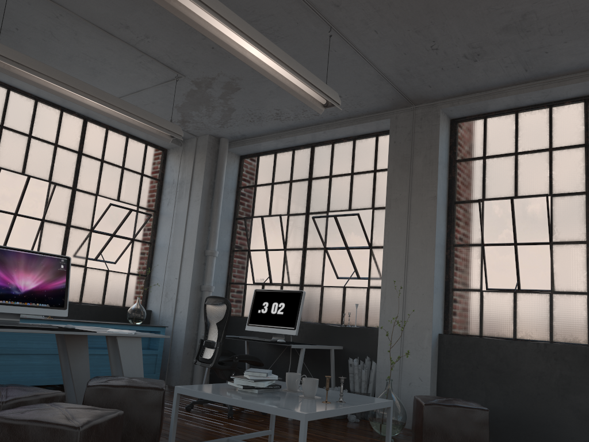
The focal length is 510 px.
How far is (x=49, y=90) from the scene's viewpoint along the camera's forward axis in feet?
13.6

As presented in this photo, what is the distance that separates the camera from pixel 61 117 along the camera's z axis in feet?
19.8

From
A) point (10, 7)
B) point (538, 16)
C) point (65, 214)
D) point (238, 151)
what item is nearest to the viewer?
point (538, 16)

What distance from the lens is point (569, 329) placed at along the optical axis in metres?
4.45

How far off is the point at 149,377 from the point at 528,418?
406 centimetres

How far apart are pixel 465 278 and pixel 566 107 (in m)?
1.88

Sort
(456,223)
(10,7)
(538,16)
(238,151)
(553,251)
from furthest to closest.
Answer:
(238,151), (456,223), (553,251), (10,7), (538,16)

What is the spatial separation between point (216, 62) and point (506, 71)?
8.75ft

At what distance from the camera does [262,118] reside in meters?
6.12

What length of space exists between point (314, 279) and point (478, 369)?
7.13ft

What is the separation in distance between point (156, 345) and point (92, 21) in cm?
365

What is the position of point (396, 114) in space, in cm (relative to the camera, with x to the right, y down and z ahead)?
(110, -131, 553)

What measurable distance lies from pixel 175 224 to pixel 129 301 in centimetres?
118

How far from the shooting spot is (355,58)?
15.0ft

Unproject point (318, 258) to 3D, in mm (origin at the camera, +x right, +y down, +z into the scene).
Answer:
(289, 277, 6178)

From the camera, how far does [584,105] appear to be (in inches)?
186

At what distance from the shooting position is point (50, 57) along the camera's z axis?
16.6 ft

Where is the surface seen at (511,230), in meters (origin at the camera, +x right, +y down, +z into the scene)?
(2.07, -0.04, 4.85)

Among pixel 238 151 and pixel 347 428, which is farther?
pixel 238 151

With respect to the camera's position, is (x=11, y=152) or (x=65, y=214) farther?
(x=65, y=214)

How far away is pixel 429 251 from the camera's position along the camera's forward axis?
16.4 ft

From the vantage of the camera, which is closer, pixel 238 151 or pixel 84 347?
pixel 84 347

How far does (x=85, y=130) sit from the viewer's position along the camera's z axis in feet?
20.6
